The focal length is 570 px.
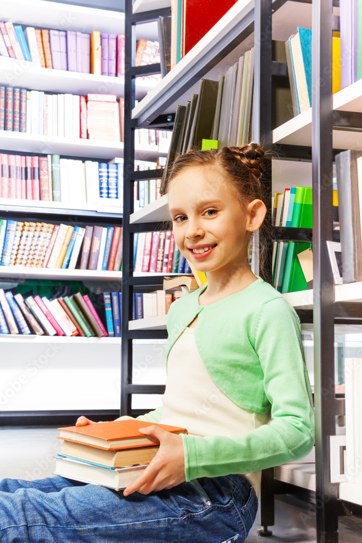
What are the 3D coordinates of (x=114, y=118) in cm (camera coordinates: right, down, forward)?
(-36, -82, 309)

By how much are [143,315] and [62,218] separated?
69 centimetres

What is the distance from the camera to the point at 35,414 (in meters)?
2.80

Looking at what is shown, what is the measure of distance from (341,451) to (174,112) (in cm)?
172

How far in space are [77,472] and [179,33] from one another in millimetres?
1608

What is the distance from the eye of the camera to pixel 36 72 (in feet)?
9.52

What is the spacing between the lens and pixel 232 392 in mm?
948

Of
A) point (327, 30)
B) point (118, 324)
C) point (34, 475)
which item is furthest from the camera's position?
point (118, 324)

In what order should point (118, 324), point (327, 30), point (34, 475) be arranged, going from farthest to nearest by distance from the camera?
point (118, 324) → point (34, 475) → point (327, 30)

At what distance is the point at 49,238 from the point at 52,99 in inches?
29.4

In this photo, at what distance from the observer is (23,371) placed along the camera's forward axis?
119 inches

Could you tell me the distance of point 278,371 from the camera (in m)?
0.88

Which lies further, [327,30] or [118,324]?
[118,324]

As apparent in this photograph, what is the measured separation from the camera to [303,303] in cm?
103

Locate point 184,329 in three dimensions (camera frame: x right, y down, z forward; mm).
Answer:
(7, 110, 1084)

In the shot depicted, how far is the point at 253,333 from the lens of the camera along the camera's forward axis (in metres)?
0.94

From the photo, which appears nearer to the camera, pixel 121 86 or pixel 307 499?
pixel 307 499

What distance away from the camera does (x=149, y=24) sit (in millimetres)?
3164

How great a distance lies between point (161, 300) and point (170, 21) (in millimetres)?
1247

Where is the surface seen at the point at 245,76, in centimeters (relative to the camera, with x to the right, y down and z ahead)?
(16, -49, 144)

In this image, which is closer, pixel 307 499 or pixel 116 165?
pixel 307 499

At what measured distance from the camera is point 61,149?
3.08 m

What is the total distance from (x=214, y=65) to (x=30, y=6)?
1690 millimetres
